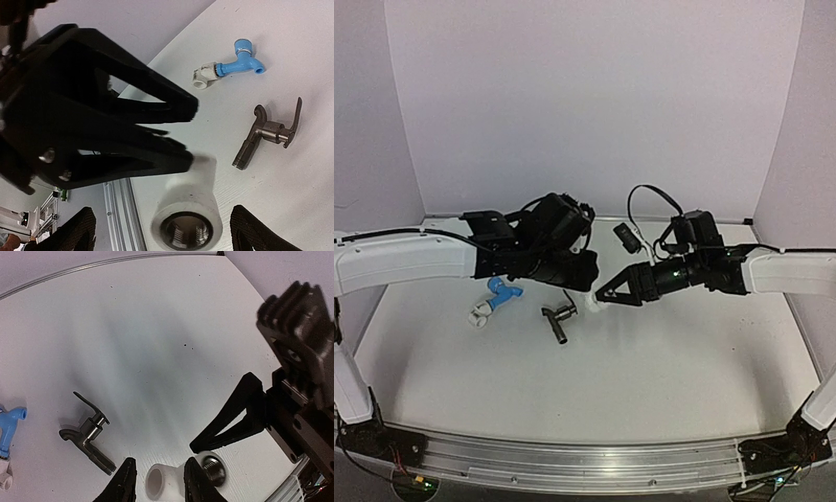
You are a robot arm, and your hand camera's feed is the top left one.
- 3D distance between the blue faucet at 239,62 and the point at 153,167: 12.3 inches
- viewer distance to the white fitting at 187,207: 3.3 inches
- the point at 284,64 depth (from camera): 10.5 inches
